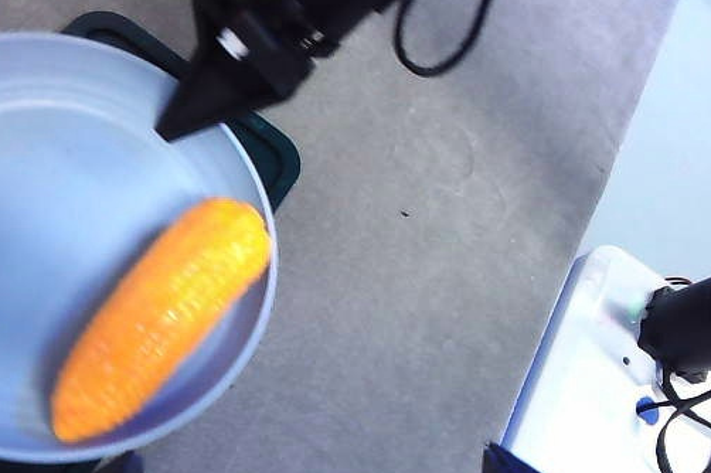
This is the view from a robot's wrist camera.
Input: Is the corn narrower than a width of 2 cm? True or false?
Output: false
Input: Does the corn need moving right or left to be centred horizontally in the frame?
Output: right
